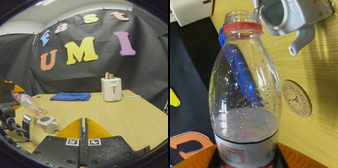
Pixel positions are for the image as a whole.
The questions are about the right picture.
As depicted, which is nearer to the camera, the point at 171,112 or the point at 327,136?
the point at 327,136

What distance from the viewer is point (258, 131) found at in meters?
0.092

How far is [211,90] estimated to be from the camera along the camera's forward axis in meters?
0.096

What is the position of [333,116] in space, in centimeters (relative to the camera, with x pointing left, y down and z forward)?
(-15.6, 6.9, 22.3)

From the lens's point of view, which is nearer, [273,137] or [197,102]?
[273,137]

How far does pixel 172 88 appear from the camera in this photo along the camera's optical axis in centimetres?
54.0

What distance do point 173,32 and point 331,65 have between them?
2.095 feet

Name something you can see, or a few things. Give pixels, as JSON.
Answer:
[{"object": "white teapot", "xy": [289, 4]}, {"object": "clear water bottle", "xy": [245, 104]}, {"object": "round coaster", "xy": [296, 98]}]

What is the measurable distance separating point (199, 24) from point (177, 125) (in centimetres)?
56.8

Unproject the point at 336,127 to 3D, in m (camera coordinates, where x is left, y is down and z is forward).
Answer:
(-0.170, 0.099, 0.228)

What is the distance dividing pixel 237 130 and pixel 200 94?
21.83 inches

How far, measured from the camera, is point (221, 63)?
9.1 centimetres

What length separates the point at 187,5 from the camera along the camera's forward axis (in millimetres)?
312

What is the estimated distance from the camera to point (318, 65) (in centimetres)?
20.6

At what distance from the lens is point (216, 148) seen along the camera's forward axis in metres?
0.122

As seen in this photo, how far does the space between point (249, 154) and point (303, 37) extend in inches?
5.83

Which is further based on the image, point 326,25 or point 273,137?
point 326,25

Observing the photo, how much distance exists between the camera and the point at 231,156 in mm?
95
